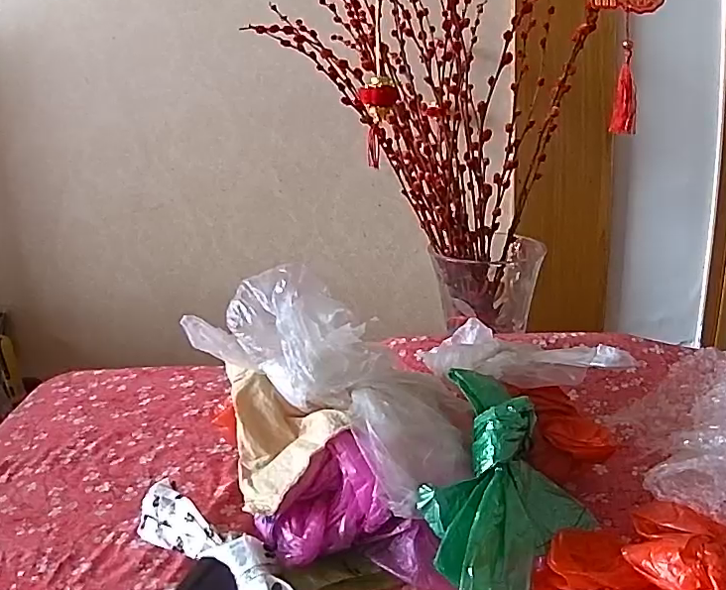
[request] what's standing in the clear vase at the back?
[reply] Branches with red berries
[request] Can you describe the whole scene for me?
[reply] A table with a red floral cloth is covered in crumpled and knotted bags in clear, green, magenta, orange and cream. Behind them, a clear vase holds tall branches with red berries and a small hanging lantern ornament. The background is a plain beige wall with a wooden strip and a pale panel on the right.
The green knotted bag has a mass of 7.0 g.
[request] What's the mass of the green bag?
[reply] The green knotted bag has a mass of 7.0 g.
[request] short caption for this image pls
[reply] Knotted plastic bags on a floral tablecloth
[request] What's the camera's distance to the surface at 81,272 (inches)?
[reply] Around 42.1 inches
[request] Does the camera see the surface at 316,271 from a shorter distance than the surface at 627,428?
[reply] Nope
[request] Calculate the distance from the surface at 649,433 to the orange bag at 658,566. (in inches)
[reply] Around 6.1 inches
